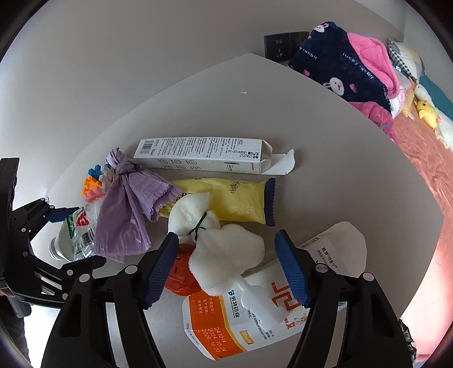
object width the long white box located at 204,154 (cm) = 3
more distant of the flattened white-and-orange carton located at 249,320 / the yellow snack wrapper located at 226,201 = yellow snack wrapper
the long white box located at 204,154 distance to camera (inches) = 6
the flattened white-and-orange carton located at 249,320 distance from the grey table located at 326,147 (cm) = 18
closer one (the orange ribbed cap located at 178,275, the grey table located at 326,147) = orange ribbed cap
